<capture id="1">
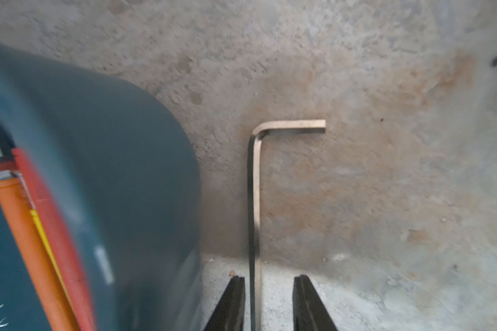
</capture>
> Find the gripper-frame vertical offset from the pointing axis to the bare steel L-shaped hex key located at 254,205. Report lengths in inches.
0.9 inches up
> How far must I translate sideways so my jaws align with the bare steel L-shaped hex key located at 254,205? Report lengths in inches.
0.3 inches to the left
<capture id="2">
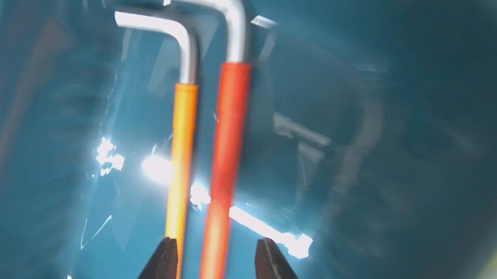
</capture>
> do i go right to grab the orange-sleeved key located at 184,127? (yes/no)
no
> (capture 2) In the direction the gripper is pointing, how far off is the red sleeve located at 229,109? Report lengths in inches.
1.6 inches
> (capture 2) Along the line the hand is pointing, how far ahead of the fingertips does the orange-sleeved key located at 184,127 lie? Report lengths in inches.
1.8 inches
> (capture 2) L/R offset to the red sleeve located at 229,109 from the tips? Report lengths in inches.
0.2 inches to the right
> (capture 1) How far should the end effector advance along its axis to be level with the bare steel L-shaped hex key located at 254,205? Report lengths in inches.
0.8 inches
